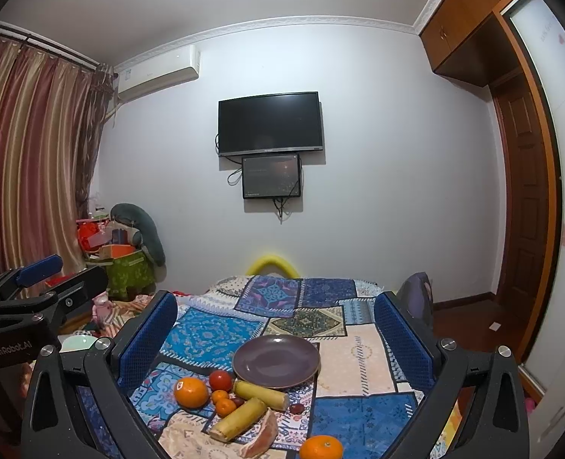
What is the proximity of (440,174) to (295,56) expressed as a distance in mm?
1437

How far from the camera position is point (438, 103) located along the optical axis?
1.39 metres

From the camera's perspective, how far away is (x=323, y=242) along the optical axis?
1.62 m

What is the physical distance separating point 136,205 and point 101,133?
91.8 cm

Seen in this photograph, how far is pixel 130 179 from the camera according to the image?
1.71 meters

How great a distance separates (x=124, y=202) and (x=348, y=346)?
205.3 cm

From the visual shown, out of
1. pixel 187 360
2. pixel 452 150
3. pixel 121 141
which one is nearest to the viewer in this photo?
pixel 187 360

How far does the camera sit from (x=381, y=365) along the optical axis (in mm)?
433

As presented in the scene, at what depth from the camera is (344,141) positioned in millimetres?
1522

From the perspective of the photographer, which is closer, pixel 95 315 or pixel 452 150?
pixel 95 315

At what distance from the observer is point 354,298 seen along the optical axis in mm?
767

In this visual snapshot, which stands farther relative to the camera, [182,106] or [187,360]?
[182,106]

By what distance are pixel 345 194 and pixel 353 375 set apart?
1305 millimetres

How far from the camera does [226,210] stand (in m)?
1.66

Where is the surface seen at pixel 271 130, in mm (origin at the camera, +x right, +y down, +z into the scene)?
(-74, -673, 1497)

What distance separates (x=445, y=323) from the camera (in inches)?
54.93

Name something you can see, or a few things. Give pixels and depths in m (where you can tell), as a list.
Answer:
- sticker (180,386): 0.326 m
- small dark fruit (297,408): 0.327 m
- pomelo wedge (259,440)
- red tomato (220,380): 0.375 m
- empty dark plate (276,361): 0.476 m

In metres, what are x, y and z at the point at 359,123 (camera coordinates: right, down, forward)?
(0.558, -0.756, 1.492)
